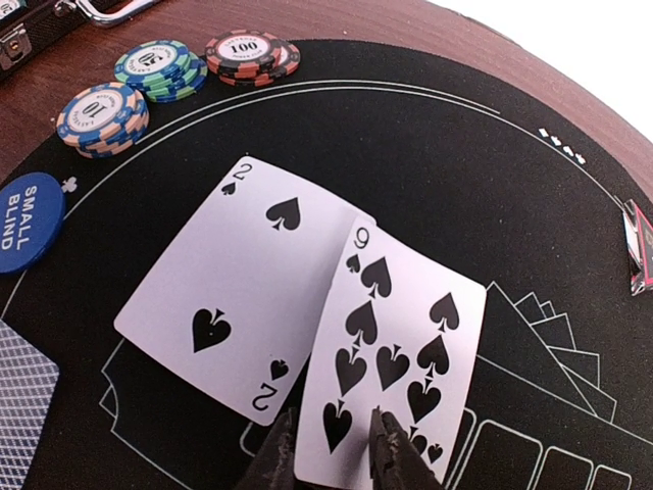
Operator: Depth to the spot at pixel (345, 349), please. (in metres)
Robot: That's 0.108 m.
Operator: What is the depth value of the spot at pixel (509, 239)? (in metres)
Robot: 0.142 m or so.
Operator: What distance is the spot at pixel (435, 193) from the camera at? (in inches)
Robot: 5.8 in from the camera.
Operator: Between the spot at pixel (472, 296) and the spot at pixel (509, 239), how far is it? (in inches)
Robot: Roughly 1.5 in.
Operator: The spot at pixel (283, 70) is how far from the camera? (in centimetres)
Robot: I'd say 16.1 cm.
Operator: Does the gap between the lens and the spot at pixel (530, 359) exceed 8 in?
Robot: no
